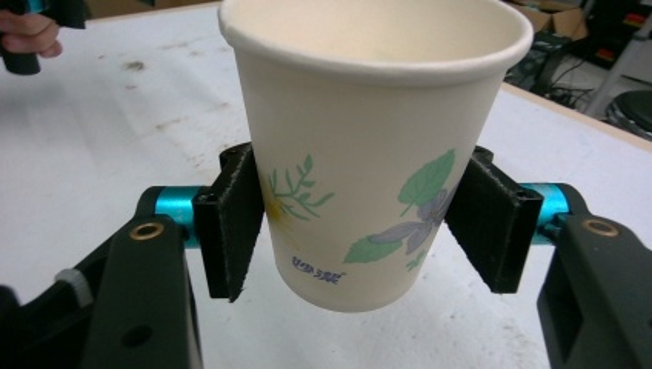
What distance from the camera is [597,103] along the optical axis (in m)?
1.463

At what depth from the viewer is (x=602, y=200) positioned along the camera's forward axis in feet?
0.901

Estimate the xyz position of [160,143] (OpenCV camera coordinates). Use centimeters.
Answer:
(-14.4, -3.5, 29.1)

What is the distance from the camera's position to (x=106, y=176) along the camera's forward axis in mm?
257

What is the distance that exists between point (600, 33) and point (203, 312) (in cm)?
291.9

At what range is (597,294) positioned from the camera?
0.171 ft

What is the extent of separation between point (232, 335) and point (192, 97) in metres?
0.262

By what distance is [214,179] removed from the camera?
263mm

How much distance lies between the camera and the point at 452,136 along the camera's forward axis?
0.064m

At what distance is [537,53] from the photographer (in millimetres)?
1446

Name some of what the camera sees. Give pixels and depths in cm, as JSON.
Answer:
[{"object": "single flower-printed paper cup", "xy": [362, 146], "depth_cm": 6.0}]

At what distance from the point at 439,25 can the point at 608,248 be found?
65mm

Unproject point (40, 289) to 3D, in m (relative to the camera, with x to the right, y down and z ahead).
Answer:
(-0.161, 0.060, 0.188)

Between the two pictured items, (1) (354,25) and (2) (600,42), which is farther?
(2) (600,42)

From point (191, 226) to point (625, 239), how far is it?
8.5cm

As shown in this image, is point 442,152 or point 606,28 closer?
point 442,152

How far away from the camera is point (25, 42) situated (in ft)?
0.924

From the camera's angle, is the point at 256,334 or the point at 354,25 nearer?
the point at 354,25
